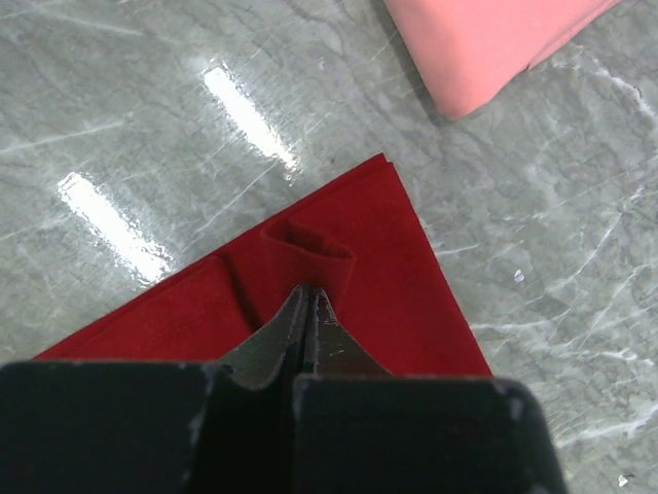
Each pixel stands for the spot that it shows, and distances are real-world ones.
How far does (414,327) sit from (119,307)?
0.498 feet

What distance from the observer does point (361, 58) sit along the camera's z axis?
197 mm

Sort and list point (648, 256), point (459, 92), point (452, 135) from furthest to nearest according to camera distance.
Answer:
point (648, 256)
point (452, 135)
point (459, 92)

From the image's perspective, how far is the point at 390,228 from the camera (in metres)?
0.208

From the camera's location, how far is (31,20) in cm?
17.1

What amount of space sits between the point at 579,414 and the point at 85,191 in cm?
31.5

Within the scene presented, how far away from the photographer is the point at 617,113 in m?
0.227

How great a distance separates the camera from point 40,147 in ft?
0.587

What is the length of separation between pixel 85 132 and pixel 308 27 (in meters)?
0.114

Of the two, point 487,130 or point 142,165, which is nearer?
point 142,165

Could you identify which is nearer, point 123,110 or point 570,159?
point 123,110

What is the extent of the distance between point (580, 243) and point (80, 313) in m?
0.276

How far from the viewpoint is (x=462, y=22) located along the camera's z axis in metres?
0.171

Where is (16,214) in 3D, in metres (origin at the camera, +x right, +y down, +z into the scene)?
(-0.142, -0.016, 0.182)

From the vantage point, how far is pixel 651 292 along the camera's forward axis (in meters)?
0.252

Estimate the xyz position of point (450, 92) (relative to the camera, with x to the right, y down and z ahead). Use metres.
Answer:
(0.057, -0.072, 0.184)

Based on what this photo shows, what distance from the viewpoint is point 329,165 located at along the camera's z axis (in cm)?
20.3

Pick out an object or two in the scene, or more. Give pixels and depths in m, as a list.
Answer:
- deep red t-shirt [411,298]: 0.216 m
- salmon-pink t-shirt [494,41]: 0.176 m
